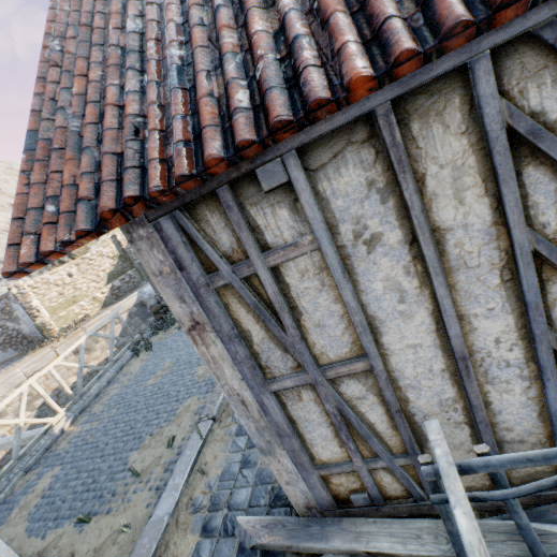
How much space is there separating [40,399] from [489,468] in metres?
16.9

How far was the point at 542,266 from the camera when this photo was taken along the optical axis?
1.81 m

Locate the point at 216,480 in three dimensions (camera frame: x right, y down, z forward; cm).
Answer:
(-72, 235, 386)

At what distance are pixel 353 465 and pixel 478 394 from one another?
3.51 feet

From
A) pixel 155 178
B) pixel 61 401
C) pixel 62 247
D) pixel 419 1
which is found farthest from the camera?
pixel 61 401

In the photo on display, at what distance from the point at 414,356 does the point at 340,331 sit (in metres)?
0.48

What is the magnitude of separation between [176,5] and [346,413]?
307cm

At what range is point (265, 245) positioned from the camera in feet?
6.67

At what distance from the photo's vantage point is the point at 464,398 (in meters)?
2.21

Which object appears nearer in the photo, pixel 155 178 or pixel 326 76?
pixel 326 76

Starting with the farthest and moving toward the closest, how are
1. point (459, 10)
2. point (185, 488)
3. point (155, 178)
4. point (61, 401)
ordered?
point (61, 401) > point (185, 488) > point (155, 178) > point (459, 10)

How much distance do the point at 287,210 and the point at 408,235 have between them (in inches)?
26.1

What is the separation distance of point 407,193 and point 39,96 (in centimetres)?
321

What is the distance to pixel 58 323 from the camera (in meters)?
16.8

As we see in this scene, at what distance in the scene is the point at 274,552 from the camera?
285 centimetres

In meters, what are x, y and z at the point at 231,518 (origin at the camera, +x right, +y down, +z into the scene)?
(-0.47, 2.41, 3.32)

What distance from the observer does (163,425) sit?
5.37 m

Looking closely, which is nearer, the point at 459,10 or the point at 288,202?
the point at 459,10

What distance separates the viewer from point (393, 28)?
1.46 meters

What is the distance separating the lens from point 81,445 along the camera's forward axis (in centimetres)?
593

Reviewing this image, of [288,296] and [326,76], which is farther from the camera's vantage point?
[288,296]

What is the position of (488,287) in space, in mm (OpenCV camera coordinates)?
(1136, 52, 1902)

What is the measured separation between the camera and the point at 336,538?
2.66 metres
